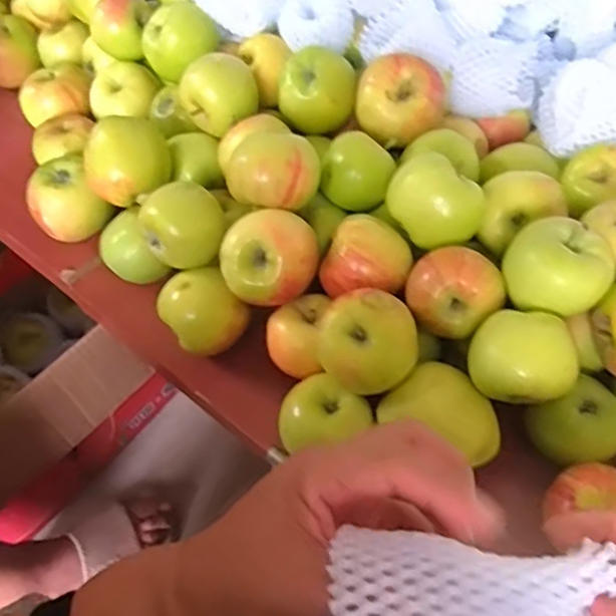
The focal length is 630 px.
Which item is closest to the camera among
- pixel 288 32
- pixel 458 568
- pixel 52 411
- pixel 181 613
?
pixel 458 568

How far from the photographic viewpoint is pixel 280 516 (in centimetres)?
26.3

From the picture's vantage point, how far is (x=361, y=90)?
0.501m

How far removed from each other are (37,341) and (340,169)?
67.5 centimetres

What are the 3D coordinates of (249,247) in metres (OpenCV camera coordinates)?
(-0.040, -0.041, 0.425)

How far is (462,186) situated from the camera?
0.413m

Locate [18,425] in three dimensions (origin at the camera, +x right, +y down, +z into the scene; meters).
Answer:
(-0.308, 0.126, 0.670)

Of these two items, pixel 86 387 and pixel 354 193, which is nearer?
pixel 354 193

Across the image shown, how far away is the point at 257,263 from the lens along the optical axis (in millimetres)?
426

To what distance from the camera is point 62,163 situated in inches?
20.52

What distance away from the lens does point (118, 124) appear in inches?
19.23

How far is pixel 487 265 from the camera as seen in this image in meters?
0.395

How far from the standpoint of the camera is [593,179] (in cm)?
47.0

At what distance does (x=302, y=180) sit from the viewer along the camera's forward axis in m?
0.433

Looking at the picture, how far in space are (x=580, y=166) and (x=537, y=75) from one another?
130 mm

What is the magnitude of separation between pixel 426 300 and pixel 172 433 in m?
0.588

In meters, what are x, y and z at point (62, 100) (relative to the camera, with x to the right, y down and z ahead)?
(-0.230, -0.194, 0.590)

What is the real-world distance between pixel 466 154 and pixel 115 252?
0.284 m

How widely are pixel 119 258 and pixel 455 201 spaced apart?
0.257 metres

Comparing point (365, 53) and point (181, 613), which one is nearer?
point (181, 613)

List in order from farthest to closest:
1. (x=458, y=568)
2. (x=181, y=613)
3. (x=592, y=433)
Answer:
(x=592, y=433) > (x=181, y=613) > (x=458, y=568)

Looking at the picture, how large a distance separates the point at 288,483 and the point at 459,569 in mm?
76
